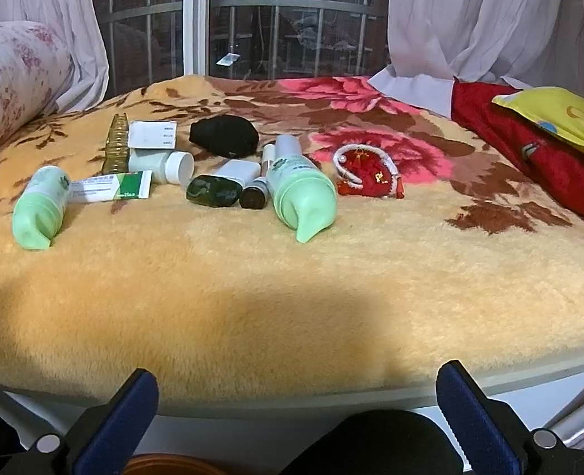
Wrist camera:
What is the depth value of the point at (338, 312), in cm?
approximately 19.0 cm
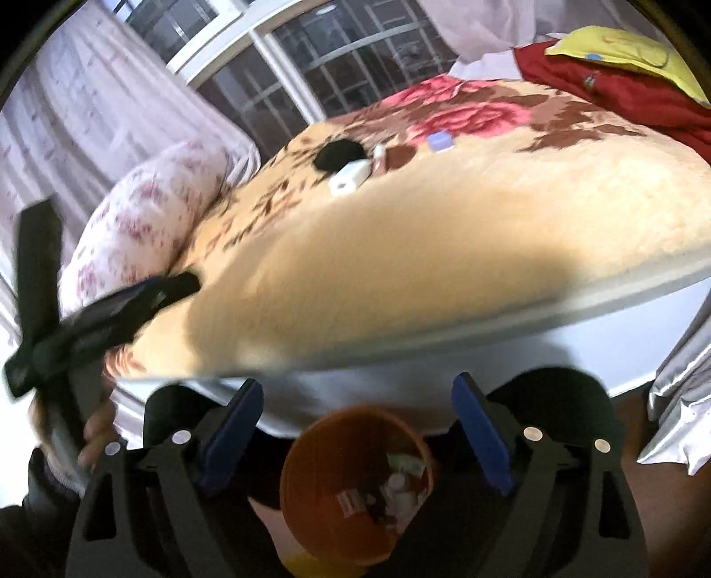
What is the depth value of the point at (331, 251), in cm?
approximately 19.3 cm
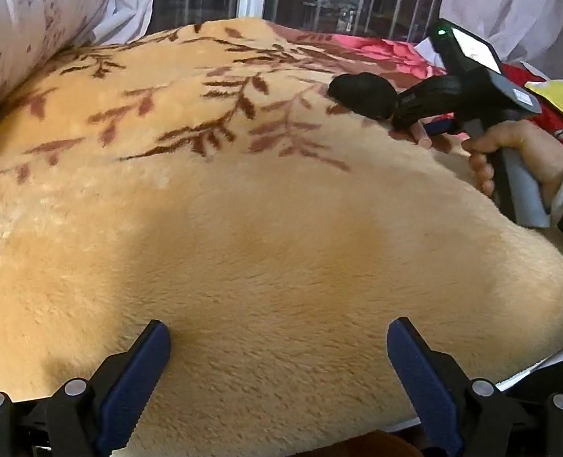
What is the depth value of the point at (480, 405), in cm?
approximately 6.0 cm
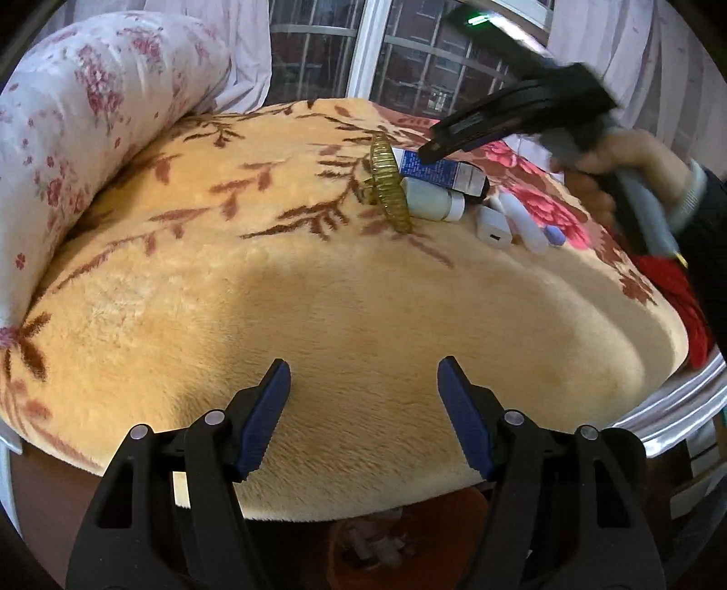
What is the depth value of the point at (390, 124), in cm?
approximately 51.8 cm
